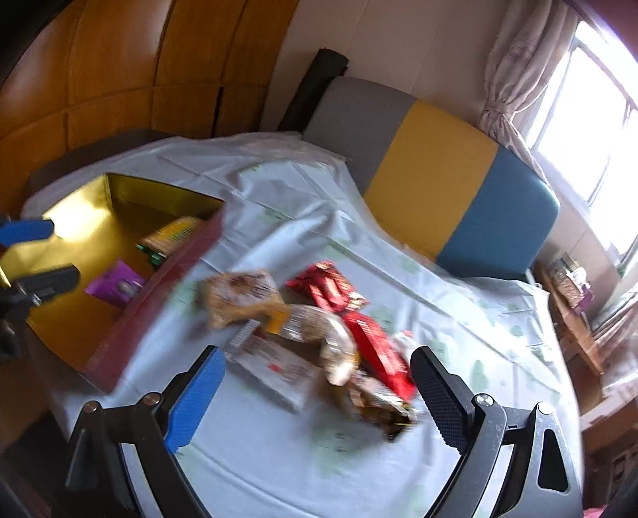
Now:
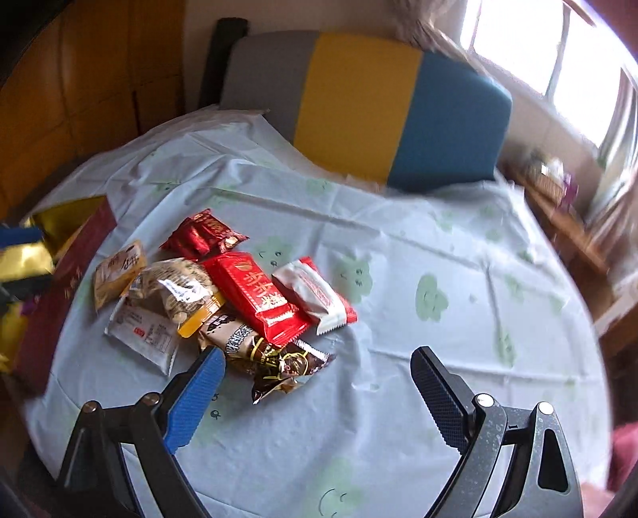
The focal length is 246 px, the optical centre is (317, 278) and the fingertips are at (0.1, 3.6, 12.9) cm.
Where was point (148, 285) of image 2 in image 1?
[306, 330]
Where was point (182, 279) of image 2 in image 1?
[338, 333]
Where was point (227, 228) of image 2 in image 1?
[352, 288]
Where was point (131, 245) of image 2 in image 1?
[259, 273]
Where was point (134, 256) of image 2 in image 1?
[266, 286]
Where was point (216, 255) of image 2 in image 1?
[348, 312]
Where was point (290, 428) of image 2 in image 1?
[391, 462]
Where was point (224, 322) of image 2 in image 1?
[367, 377]
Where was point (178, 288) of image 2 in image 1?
[337, 341]
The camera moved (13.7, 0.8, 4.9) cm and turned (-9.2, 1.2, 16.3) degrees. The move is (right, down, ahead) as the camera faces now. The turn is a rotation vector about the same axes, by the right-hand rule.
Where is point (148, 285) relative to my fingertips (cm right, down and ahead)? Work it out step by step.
Same point in image 1: (306, 330)
Lens distortion: too large to triangulate
Depth ≈ 17.2 cm
Right of the camera ≈ -14.3 cm
Down from the camera ≈ 0.6 cm
From the fingertips = (right, down, depth) - fingertips = (-14.3, 0.6, 17.2) - (0.1, 3.6, 12.9) = (-14.4, -3.0, 4.3) cm
Is that point where the fingertips would close? no
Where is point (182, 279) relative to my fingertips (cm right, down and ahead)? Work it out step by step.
Same point in image 1: (338, 333)
Lens distortion: too large to triangulate
Depth ≈ 18.4 cm
Right of the camera ≈ -11.2 cm
Down from the camera ≈ 0.1 cm
From the fingertips = (right, down, depth) - fingertips = (-11.2, 0.1, 18.4) - (0.1, 3.6, 12.9) = (-11.3, -3.5, 5.5) cm
Is that point where the fingertips would close? no
